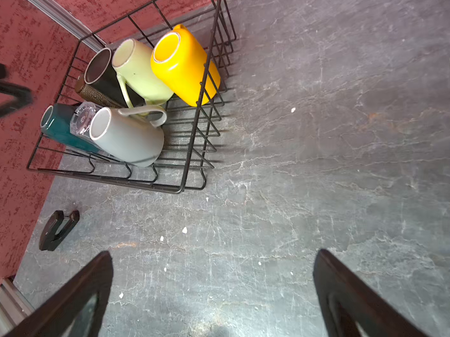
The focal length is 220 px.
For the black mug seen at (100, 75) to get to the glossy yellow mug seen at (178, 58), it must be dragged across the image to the right.
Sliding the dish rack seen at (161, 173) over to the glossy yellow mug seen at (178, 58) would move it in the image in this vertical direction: up.
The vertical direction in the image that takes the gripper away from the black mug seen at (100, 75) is down.
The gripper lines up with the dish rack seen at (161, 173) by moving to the left.
